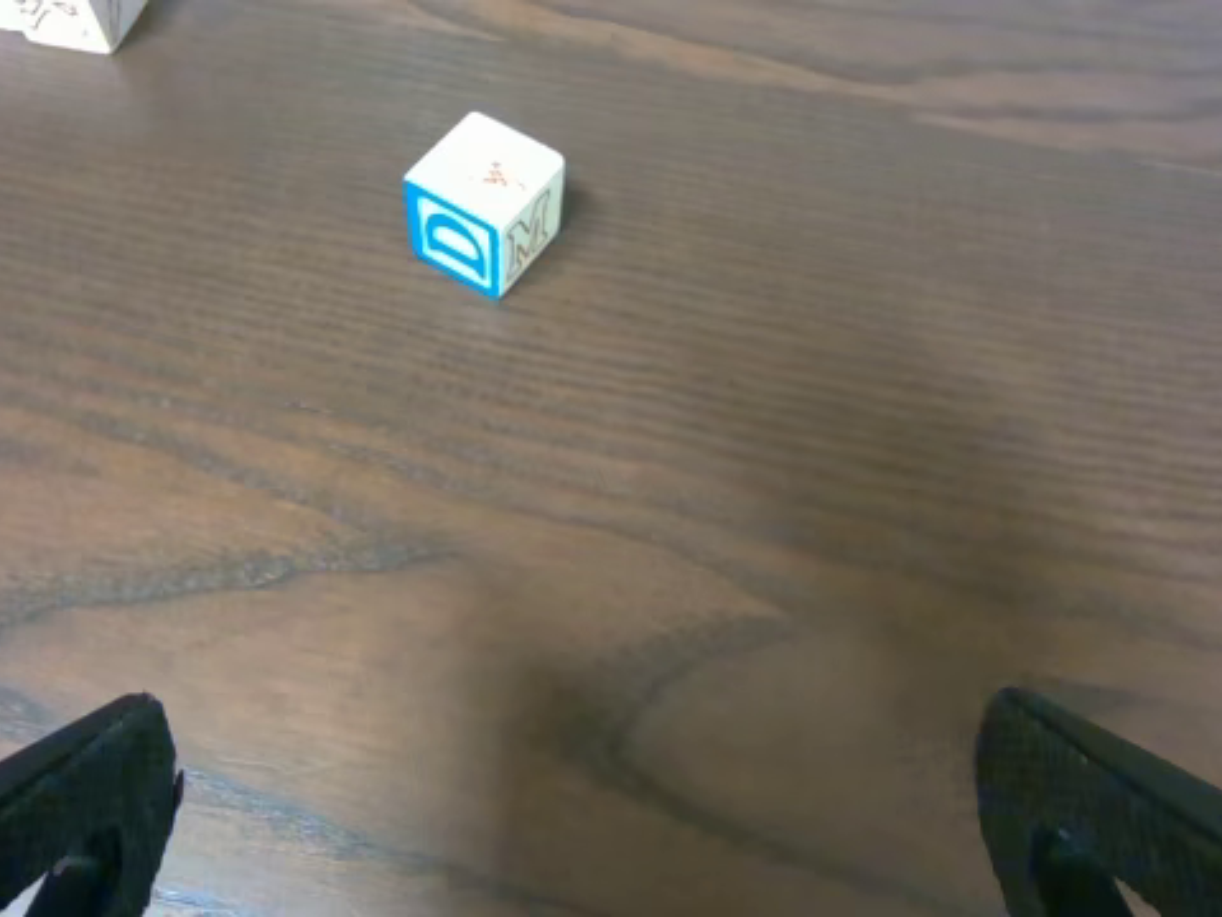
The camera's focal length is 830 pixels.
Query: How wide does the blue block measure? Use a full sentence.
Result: Edge to edge, the blue block spans 42 millimetres.
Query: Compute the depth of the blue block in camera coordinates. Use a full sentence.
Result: Seen from the camera, the blue block lies at a depth of 204 millimetres.
